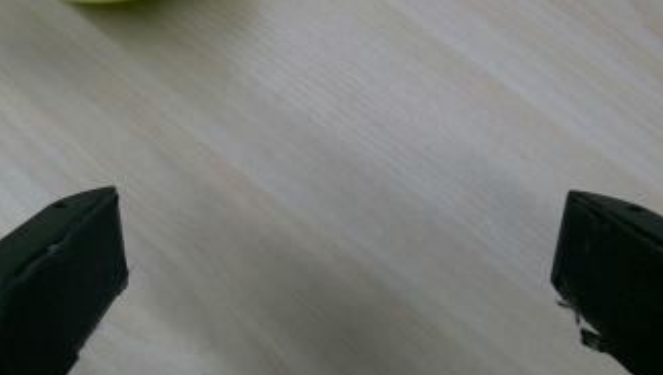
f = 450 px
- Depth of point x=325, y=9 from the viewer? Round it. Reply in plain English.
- In this image, the depth of point x=325, y=9 is roughly 16 centimetres.
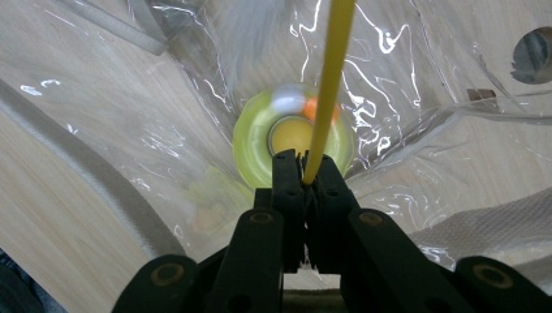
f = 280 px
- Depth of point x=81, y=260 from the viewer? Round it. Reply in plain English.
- In this image, the depth of point x=81, y=260 is roughly 28 centimetres.
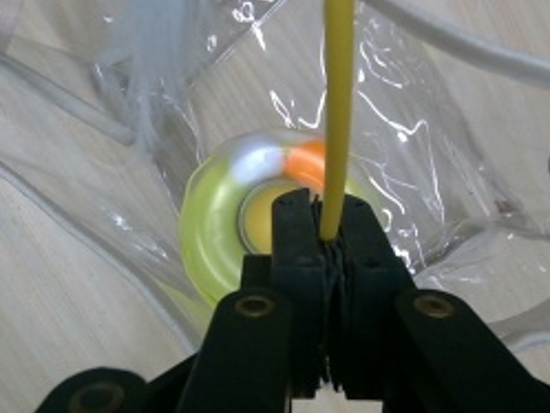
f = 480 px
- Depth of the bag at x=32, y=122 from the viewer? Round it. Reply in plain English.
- In this image, the depth of the bag at x=32, y=122 is roughly 32 centimetres.
